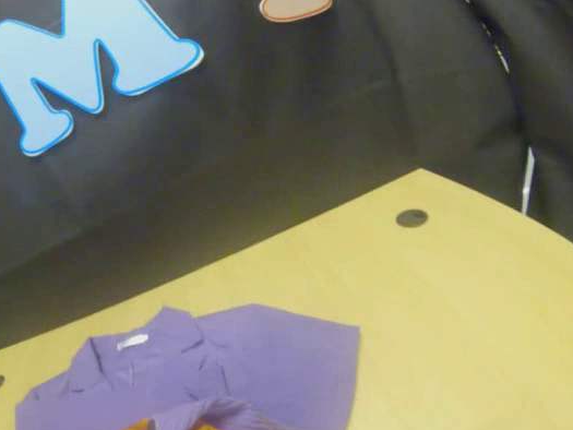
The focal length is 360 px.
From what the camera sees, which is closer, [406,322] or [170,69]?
[406,322]

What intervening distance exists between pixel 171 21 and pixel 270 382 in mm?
585

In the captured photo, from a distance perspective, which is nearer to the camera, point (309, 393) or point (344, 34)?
point (309, 393)

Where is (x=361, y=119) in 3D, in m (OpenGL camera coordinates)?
(0.148, 0.197, -0.618)

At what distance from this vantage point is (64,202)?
0.508 meters

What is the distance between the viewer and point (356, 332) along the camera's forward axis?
373mm

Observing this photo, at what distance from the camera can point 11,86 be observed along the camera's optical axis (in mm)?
417

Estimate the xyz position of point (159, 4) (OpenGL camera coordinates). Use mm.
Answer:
(-157, 389, -441)

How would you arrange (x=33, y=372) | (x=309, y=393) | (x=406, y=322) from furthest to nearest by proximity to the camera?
1. (x=33, y=372)
2. (x=406, y=322)
3. (x=309, y=393)

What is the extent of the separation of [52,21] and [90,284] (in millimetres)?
559

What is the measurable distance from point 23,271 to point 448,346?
2.319 ft

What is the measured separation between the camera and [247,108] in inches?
21.50

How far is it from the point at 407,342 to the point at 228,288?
0.997 feet

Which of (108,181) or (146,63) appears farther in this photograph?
(108,181)

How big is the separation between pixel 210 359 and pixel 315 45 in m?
0.580

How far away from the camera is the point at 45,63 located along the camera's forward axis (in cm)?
42.1

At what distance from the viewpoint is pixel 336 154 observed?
0.627m

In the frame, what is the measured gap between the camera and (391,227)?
0.565 meters

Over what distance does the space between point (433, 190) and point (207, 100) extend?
1.431 ft

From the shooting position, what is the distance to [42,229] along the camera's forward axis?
508mm

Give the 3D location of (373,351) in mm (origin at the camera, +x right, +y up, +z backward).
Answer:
(106, -161, -352)

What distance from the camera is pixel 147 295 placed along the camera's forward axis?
1.951ft

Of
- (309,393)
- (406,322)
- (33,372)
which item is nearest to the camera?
(309,393)
